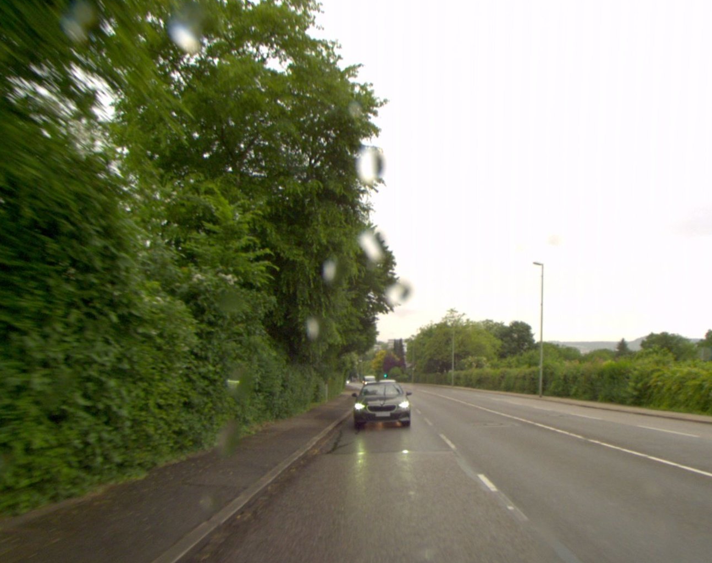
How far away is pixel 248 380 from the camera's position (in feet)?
41.6

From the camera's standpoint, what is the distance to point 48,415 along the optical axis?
5.30 m

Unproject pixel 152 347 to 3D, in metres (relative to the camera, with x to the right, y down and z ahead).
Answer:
(-2.84, 0.95, 7.18)

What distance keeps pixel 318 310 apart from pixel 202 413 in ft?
28.2

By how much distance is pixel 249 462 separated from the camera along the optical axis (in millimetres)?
9128

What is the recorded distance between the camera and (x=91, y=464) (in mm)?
6000

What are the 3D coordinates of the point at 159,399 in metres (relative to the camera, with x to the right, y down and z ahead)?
(-2.94, 1.78, 7.52)

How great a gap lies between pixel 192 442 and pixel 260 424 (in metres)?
5.80

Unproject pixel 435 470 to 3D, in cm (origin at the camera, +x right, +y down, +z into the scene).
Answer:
(145, 340, 854)

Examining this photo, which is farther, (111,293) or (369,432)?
(369,432)

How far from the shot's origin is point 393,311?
1484 inches

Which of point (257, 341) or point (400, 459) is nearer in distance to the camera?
point (400, 459)

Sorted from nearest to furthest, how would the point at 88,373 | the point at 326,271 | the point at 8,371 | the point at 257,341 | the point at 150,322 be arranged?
the point at 8,371, the point at 88,373, the point at 150,322, the point at 257,341, the point at 326,271

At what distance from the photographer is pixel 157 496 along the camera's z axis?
252 inches

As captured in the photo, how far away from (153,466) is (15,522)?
274 cm

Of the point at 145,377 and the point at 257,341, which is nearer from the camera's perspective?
the point at 145,377

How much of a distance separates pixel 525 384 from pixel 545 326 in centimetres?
994

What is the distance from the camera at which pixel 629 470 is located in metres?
7.93

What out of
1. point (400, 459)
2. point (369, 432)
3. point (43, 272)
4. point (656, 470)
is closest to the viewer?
point (43, 272)

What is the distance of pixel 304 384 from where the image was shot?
19.6m

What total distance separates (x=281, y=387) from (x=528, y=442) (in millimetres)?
8418

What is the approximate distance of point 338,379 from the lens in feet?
127

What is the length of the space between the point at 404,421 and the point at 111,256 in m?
11.9
